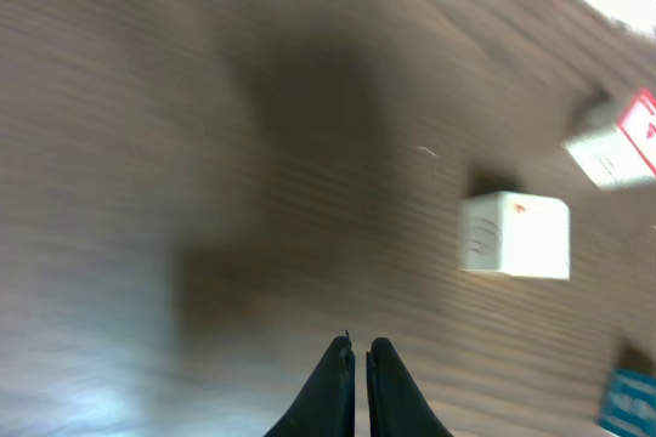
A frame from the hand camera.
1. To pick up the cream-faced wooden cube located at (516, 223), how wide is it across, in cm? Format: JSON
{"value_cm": 4.1}
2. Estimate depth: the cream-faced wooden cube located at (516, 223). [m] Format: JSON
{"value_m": 0.149}
